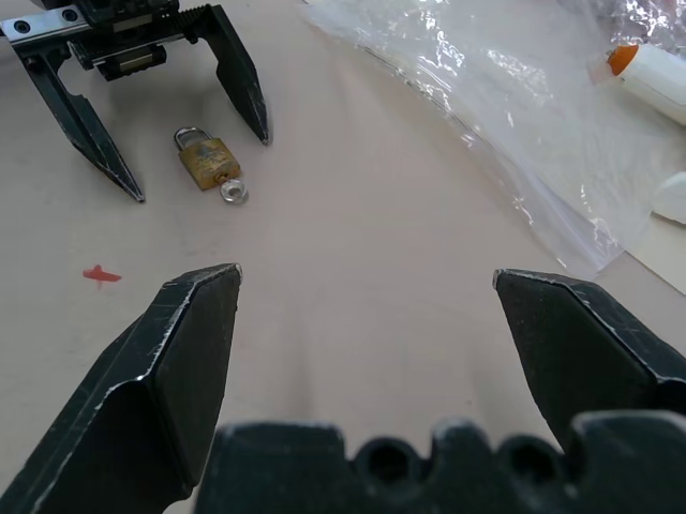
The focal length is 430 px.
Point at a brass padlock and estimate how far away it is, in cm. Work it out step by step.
Location: (206, 155)
Endpoints: (186, 168), (223, 144)
Size in the image = √((223 − 186)² + (168 − 144)²) = 44 px
Real size ≈ 2.3 cm
Distance = focal length × real size ÷ size in the image = 430 × 2.3 ÷ 44 = 22.5 cm
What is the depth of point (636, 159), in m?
0.267
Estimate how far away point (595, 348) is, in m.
0.067
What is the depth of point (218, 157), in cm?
21.7
